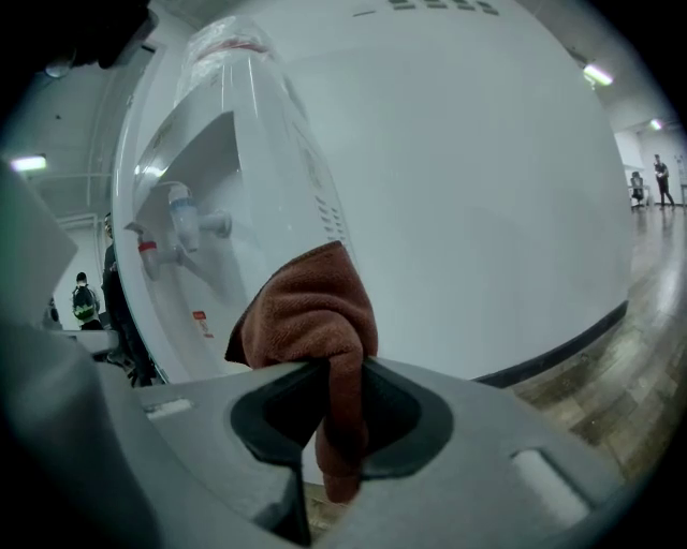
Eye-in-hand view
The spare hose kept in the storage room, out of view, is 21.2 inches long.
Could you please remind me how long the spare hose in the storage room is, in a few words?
21.2 inches
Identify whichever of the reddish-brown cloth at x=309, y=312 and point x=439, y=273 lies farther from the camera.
point x=439, y=273
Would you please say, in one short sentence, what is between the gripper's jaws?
A reddish-brown cloth is between the gripper's jaws.
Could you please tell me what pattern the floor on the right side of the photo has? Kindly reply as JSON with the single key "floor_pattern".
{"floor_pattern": "wood planks"}
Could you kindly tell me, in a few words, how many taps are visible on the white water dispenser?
Two taps
